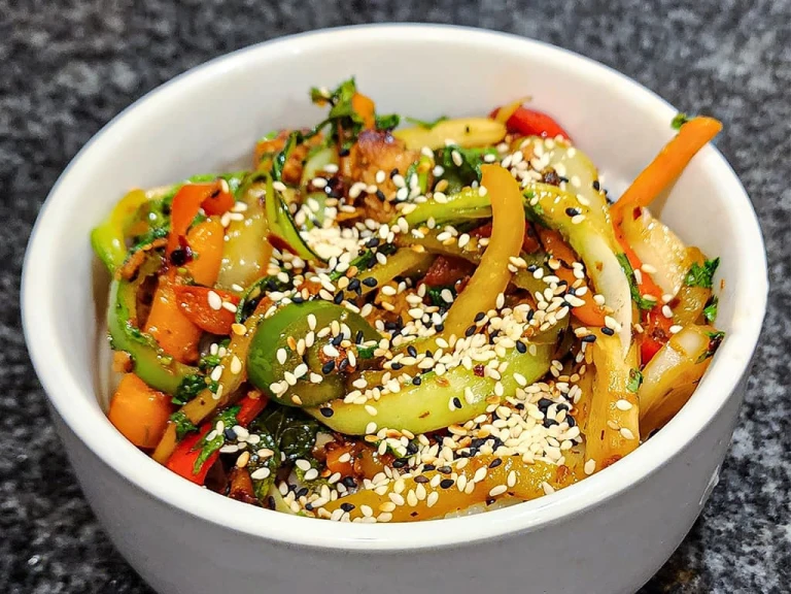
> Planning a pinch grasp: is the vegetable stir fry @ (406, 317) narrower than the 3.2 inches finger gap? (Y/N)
N
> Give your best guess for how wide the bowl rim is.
approx. 4.3 inches
